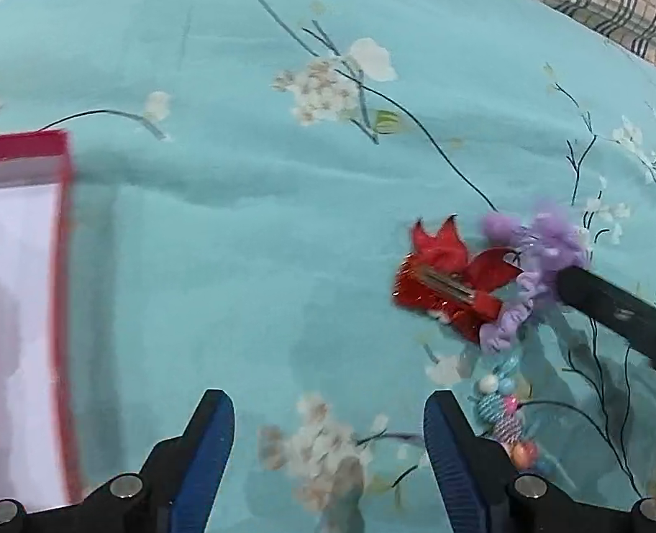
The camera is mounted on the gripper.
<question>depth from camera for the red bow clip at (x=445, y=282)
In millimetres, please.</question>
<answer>About 201 millimetres.</answer>
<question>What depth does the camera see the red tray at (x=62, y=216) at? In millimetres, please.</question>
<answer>About 136 millimetres.</answer>
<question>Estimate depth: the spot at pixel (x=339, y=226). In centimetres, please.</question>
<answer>About 20.6 centimetres.</answer>
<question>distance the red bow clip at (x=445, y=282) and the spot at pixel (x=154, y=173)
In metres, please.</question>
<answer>About 0.140 metres.</answer>
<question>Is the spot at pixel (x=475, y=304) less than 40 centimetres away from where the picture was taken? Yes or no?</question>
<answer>Yes.</answer>
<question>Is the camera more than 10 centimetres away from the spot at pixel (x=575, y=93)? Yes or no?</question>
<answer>Yes.</answer>
